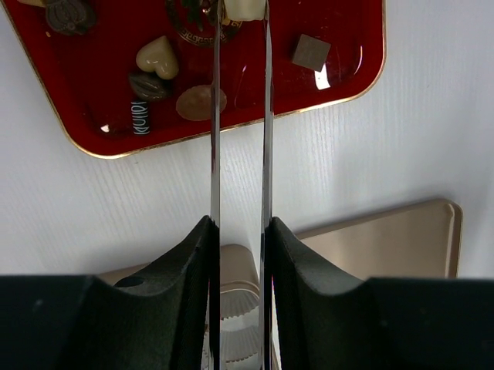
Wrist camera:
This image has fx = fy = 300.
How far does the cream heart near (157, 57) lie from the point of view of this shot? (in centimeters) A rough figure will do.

21

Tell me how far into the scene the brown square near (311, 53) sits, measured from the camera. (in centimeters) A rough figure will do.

21

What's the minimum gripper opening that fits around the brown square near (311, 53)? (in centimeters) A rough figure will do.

2

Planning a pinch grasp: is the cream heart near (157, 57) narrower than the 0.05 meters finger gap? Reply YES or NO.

YES

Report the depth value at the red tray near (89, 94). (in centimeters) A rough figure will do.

23

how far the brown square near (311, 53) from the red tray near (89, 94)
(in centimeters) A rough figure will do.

17

